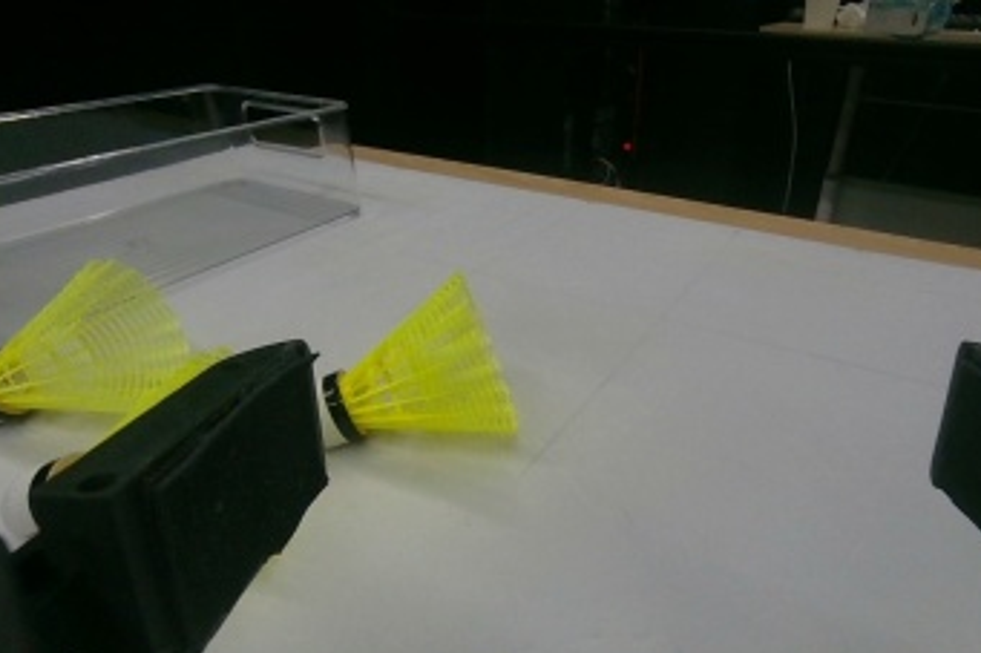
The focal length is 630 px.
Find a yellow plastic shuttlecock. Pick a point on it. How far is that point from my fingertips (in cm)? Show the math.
Where the fingertips would meet: pixel (623, 381), depth ≈ 11.2 cm
Yellow plastic shuttlecock: pixel (99, 346), depth ≈ 23.8 cm
Forward = object depth - fingertip depth = 23.8 - 11.2 = 12.6 cm
Right of the fingertips ≈ -19.1 cm
Down from the fingertips ≈ -0.6 cm
Distance = √(forward² + right² + down²) = √(12.6² + (-19.1)² + (-0.6)²) = 22.9 cm
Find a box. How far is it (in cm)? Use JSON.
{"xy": [162, 179], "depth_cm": 32.8}
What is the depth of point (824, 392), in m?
0.27
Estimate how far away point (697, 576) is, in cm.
19.1
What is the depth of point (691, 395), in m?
0.27
